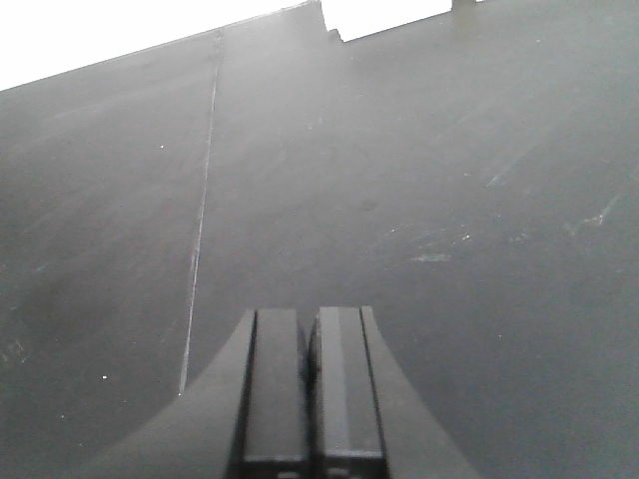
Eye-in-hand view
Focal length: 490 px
<question>Depth-wise, the spot at x=321, y=397 or the spot at x=185, y=263: which comes first?</question>
<answer>the spot at x=321, y=397</answer>
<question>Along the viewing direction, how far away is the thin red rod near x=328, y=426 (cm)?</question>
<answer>I can't see the thin red rod here.</answer>
<question>Give a pixel on the bare black tabletop, and its distance along the optical axis in cm.</question>
<answer>x=449, y=200, 32.3 cm</answer>
<question>If I'm looking through this camera, how far away is the spot at x=459, y=333 (cm)?</question>
<answer>24.5 cm</answer>
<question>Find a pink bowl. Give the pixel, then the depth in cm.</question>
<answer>I don't see any pink bowl in this image.</answer>
